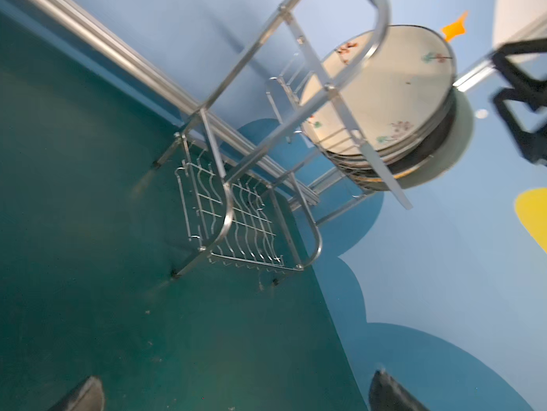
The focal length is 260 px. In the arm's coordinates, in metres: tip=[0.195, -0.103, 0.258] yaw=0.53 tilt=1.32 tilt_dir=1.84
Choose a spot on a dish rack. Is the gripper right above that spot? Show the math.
Dish rack: pixel (230, 208)
Where the gripper would land: below the image
Gap right in the image ~ 0.100 m
Gap up in the image ~ 0.239 m
Image right, in the arm's axes = (cos(yaw), sin(yaw)) = (cos(0.53), sin(0.53)) = (0.863, 0.506)
Image up, in the arm's axes = (-sin(yaw), cos(yaw)) = (-0.506, 0.863)
Move = gap right * image right + gap up * image up = 0.100 * (0.863, 0.506) + 0.239 * (-0.506, 0.863) = (-0.035, 0.257) m
Goal = tip + move = (0.195, -0.103) + (-0.035, 0.257) = (0.160, 0.154) m
Length of the move = sqrt((-0.035)**2 + 0.257**2) = 0.259 m
Lined up (within 0.02 m)? 0.259 >= 0.02, so no
